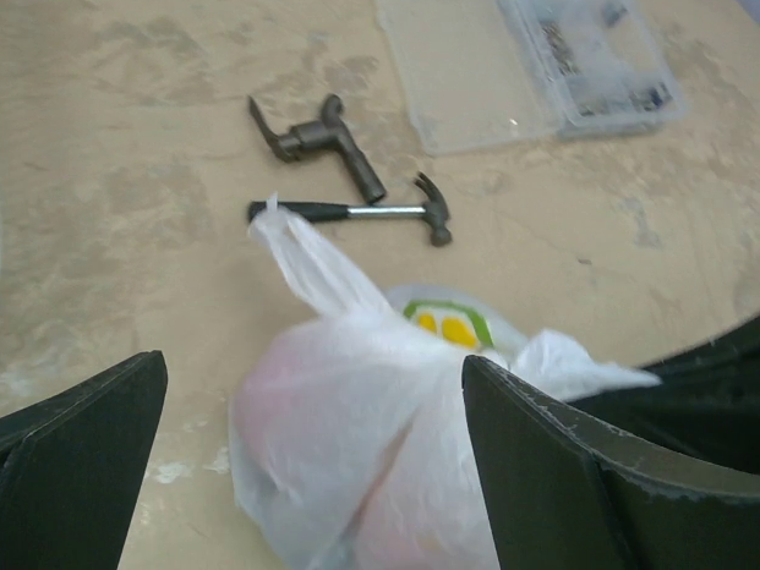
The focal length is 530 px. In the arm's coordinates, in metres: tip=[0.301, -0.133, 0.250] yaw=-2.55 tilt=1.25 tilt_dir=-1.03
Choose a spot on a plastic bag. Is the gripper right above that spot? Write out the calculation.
Plastic bag: at (355, 477)
Going straight down, the gripper lands at: (276, 434)
Offset right in the image: about 0.041 m
Offset up in the image: about -0.024 m
Image right, in the arm's axes = (cos(yaw), sin(yaw)) = (cos(-2.55), sin(-2.55)) = (-0.830, -0.558)
Image up, in the arm's axes = (-sin(yaw), cos(yaw)) = (0.558, -0.830)
Move = offset right * image right + offset up * image up = 0.041 * (-0.830, -0.558) + (-0.024) * (0.558, -0.830) = (-0.047, -0.003) m
Goal = tip + move = (0.301, -0.133) + (-0.047, -0.003) = (0.254, -0.136) m
Length of the move = sqrt((-0.047)^2 + (-0.003)^2) = 0.047 m
Lined up (within 0.02 m)? 0.047 >= 0.02, so no
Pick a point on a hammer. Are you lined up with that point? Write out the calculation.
Hammer: at (430, 212)
Going straight down, the gripper lands at: (276, 434)
Offset right in the image: about 0.123 m
Offset up in the image: about 0.190 m
Image right, in the arm's axes = (cos(yaw), sin(yaw)) = (cos(-2.55), sin(-2.55)) = (-0.830, -0.558)
Image up, in the arm's axes = (-sin(yaw), cos(yaw)) = (0.558, -0.830)
Move = offset right * image right + offset up * image up = 0.123 * (-0.830, -0.558) + 0.190 * (0.558, -0.830) = (0.004, -0.226) m
Goal = tip + move = (0.301, -0.133) + (0.004, -0.226) = (0.305, -0.359) m
Length of the move = sqrt(0.004^2 + (-0.226)^2) = 0.226 m
Lined up (within 0.02 m)? 0.226 >= 0.02, so no
